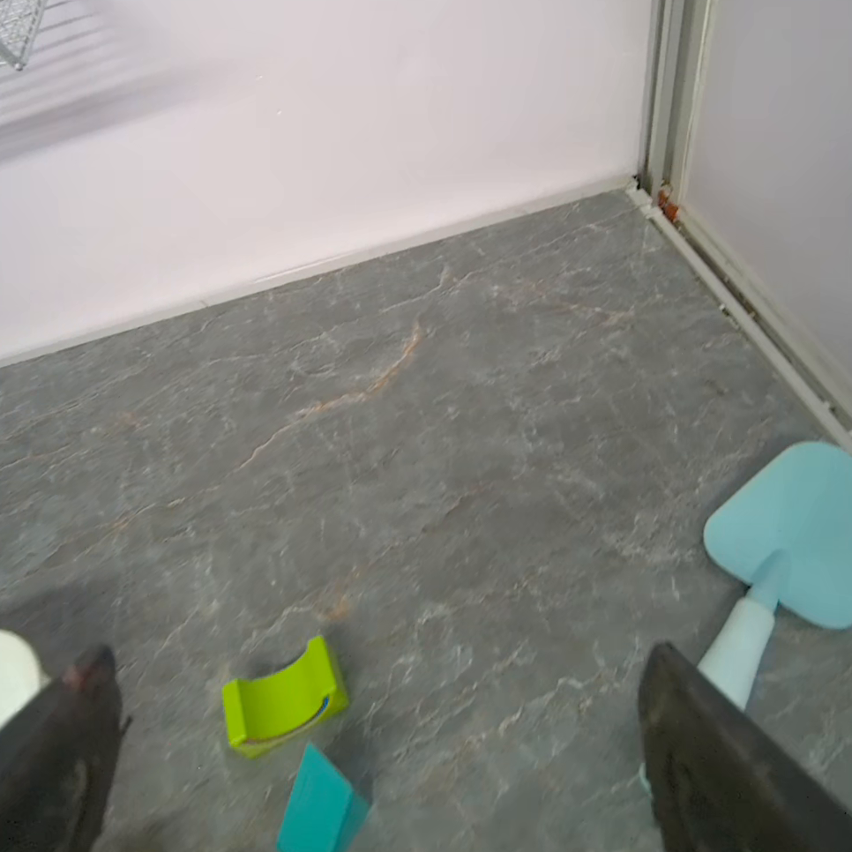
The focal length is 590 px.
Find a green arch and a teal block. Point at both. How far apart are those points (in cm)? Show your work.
Green arch: pixel (283, 703), depth ~ 31.6 cm
Teal block: pixel (318, 816), depth ~ 26.9 cm
Offset across the image ~ 3.1 cm
Depth offset = 31.6 - 26.9 = 4.7 cm
Straight-line distance = sqrt(offset across the image**2 + depth offset**2) = sqrt(3.1**2 + 4.7**2) = 5.6 cm
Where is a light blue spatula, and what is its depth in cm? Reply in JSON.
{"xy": [795, 538], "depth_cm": 31.6}
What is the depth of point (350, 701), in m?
0.320
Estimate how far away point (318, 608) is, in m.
0.359
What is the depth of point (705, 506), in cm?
35.1
